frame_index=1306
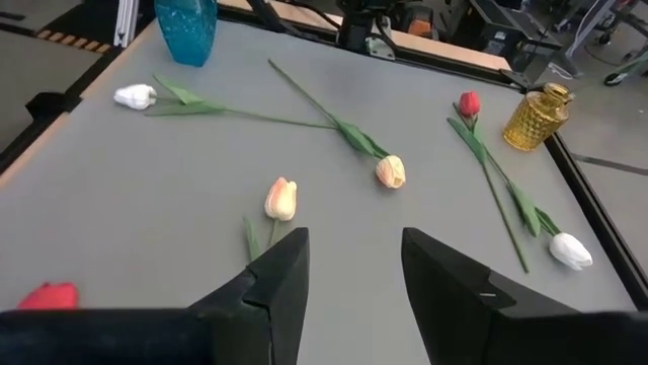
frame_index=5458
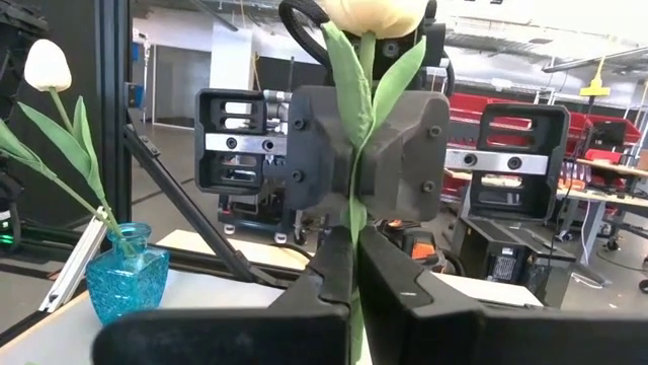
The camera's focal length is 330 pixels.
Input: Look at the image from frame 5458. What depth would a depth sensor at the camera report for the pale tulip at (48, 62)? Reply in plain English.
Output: From where the picture was taken, the pale tulip at (48, 62) is about 0.294 m away.
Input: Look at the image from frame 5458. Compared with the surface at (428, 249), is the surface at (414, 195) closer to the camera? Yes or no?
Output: Yes.
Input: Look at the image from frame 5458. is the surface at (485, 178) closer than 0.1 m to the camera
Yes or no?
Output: No.
